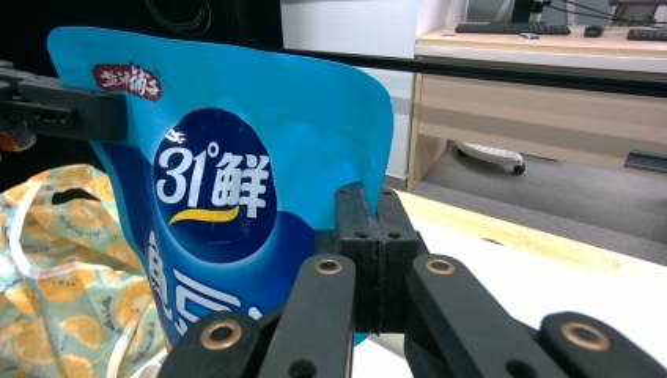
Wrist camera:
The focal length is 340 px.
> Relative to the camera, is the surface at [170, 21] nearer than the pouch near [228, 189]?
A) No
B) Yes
A
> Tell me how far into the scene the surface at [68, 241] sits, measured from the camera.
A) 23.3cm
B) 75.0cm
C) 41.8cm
C
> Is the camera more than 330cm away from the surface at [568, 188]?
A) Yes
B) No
B
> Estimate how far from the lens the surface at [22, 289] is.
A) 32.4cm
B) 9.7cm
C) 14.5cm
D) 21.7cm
A
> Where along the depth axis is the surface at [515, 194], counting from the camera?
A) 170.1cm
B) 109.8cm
A
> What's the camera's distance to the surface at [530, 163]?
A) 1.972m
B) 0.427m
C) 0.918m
A
